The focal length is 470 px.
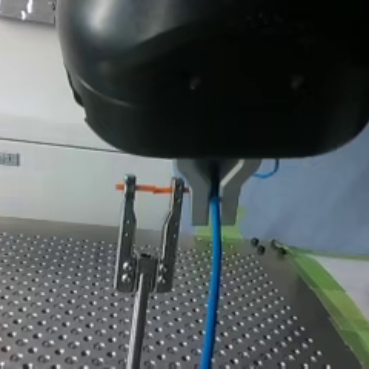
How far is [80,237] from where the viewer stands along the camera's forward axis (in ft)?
1.979

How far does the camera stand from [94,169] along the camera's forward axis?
3.563 ft

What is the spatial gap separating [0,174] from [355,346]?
0.873m

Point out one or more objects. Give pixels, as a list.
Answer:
- blue cable (210,306)
- clip post (147,246)

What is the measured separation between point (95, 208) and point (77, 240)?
1.710 ft

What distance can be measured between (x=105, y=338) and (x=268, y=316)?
0.558 feet

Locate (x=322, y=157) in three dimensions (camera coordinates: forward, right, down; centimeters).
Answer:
(102.2, 29.8, -5.8)

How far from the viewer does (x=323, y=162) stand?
1.011 m

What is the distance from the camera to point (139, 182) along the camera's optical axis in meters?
1.104

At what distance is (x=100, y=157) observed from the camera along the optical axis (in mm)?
1081

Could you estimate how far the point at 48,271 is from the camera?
49.5 centimetres

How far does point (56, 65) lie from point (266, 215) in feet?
2.375

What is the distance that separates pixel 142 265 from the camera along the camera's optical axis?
24.8 centimetres

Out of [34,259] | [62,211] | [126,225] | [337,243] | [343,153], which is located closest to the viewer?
[126,225]

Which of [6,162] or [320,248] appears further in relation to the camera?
[6,162]

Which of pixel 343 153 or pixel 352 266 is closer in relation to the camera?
pixel 352 266

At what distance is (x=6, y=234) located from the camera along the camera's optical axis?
580mm

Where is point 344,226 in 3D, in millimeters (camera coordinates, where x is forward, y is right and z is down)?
(877, 300, 79)
